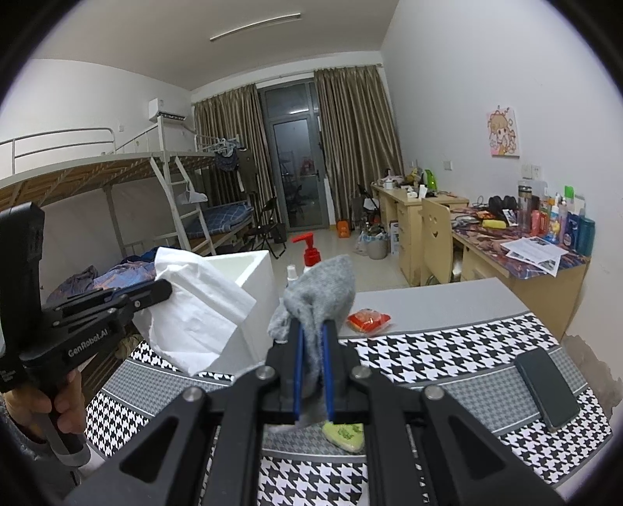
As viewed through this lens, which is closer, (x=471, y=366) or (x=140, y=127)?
(x=471, y=366)

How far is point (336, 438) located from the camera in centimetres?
22.9

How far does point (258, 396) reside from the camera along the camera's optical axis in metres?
0.064

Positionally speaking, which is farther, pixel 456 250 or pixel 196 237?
pixel 196 237

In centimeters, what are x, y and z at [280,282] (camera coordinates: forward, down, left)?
(242.4, 18.2, 32.3)

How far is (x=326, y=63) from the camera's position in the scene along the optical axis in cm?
287.1

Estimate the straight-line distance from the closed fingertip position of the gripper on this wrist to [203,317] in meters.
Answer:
0.104

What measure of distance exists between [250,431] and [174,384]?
42.7cm

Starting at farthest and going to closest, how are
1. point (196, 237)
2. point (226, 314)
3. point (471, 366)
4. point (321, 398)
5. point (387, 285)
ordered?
point (196, 237) → point (387, 285) → point (471, 366) → point (226, 314) → point (321, 398)

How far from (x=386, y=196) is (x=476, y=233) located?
1832 millimetres

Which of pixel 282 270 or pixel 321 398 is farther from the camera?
pixel 282 270

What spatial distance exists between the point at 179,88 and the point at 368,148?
11.534 ft

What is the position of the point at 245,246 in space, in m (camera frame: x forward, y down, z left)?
(3.629, -0.287, 1.035)

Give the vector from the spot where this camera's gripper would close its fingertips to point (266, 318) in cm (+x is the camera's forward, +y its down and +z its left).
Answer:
(28.7, 6.0, 8.3)

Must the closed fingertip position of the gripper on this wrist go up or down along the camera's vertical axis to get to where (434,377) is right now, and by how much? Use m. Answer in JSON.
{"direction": "down", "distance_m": 0.136}

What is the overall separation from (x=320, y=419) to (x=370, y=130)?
156.57 inches

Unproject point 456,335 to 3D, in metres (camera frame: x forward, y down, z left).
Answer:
(0.371, 0.131, -0.267)

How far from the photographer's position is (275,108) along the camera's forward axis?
3.415m

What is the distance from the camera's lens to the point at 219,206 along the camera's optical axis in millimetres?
3709

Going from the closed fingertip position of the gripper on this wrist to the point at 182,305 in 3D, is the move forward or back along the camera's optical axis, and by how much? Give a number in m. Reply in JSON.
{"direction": "forward", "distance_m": 0.049}

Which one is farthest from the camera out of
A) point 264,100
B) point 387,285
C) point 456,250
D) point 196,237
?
point 264,100

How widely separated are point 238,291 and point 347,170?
3720mm

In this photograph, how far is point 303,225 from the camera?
4197 millimetres

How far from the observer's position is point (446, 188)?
2.000 m

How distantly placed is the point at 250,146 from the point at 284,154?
60.0 cm

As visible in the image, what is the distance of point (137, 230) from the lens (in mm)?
2336

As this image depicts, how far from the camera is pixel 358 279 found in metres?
2.260
